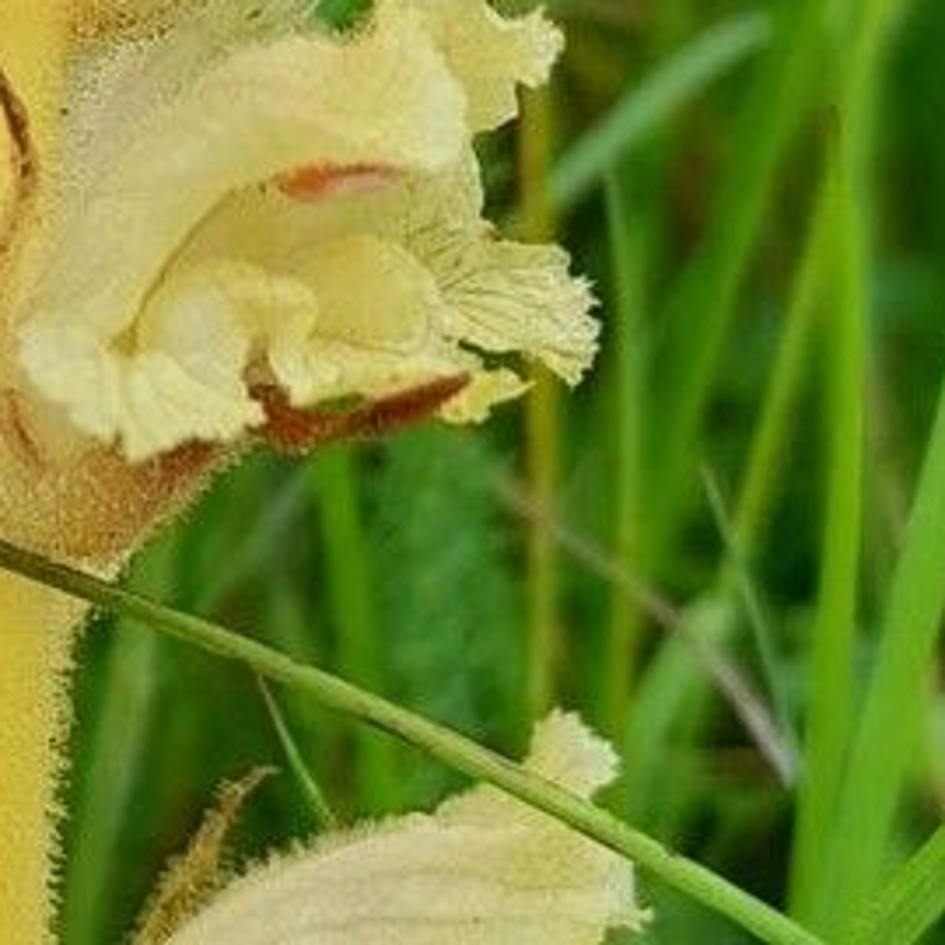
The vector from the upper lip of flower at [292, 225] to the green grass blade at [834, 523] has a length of 2.8 cm.
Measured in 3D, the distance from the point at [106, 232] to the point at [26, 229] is 0.3 cm.
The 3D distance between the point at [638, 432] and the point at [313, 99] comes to 6.8 cm.
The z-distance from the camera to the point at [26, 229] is 16.4 cm.
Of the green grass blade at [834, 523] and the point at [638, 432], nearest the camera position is the green grass blade at [834, 523].
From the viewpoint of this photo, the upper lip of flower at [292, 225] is 16.5 cm away.
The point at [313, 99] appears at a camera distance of 16.0 cm.
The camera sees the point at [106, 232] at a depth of 16.1 cm.
